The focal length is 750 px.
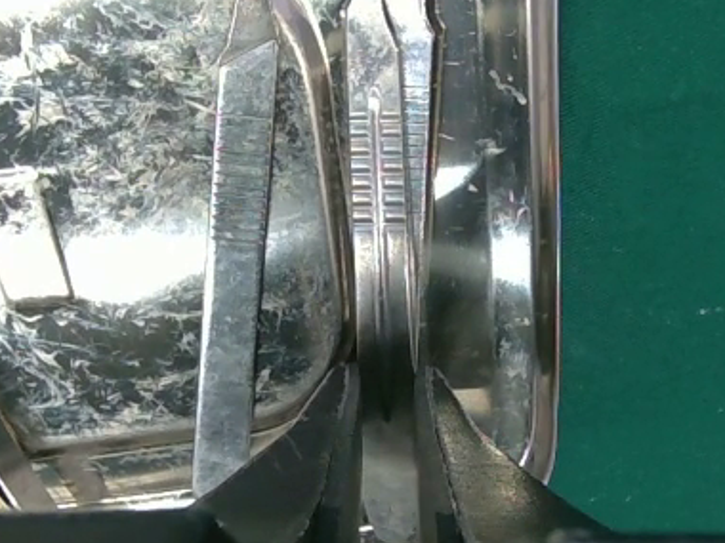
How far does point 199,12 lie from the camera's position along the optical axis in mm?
122

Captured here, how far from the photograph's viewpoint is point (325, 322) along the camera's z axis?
0.471ft

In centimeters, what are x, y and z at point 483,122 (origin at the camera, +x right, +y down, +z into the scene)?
(2.1, -2.6, 13.0)

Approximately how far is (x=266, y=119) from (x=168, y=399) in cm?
5.8

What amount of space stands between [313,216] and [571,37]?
2.14 inches

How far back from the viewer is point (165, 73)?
125 mm

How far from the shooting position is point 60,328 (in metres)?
0.140

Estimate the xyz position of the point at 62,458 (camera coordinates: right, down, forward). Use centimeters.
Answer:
(-6.0, 3.7, 15.0)

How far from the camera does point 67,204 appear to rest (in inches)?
5.18

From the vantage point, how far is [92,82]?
125 millimetres

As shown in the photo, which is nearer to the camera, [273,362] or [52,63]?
[52,63]

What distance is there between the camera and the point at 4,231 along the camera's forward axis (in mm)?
132

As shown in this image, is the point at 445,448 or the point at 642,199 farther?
the point at 642,199

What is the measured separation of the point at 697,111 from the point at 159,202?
3.84 inches

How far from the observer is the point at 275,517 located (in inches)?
2.98

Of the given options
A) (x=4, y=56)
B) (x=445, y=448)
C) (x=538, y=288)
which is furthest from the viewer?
(x=538, y=288)

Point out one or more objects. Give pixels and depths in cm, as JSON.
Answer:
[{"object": "flat-handled instrument", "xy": [237, 210], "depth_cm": 13.3}, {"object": "slim silver instrument", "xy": [386, 170], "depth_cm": 13.0}]

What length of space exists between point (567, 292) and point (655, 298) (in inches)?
0.73
